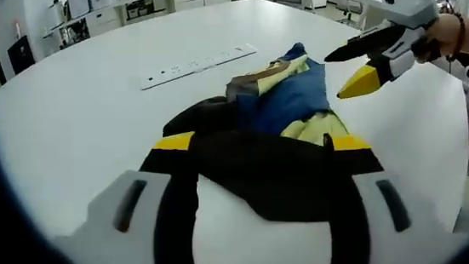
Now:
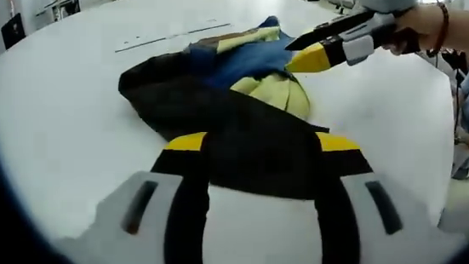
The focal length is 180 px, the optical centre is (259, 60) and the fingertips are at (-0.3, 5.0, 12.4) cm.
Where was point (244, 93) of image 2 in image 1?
[294, 137]
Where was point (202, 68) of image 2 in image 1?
[248, 115]
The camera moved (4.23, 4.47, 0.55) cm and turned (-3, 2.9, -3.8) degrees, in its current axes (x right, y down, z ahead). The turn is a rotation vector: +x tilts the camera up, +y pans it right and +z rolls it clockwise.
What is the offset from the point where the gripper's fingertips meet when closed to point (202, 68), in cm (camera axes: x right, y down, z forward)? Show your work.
Same point in image 1: (248, 115)
Lens distortion: small
With the camera's turn undone = (248, 115) rotated by (3, -2.9, 3.8) degrees = (236, 104)
Parallax in y = 104 - 68 = 36 px
Pixels from centre = 104 - 60 = 44 px
Depth = (focal length * move down - pixels from centre * move ahead) / parallax = (180 * 4.47 - 44 * 0.55) / 36 = (804.6 - 24.2) / 36 = 780.4 / 36 = 21.7 cm
Right of the camera ~ -7.1 cm
Down from the camera ~ 1.0 cm
From the fingertips = (right, down, depth) - fingertips = (-7.1, 1.0, 21.7) - (-0.3, 5.0, 12.4) = (-6.8, -4.0, 9.3) cm
Between the fingers? no
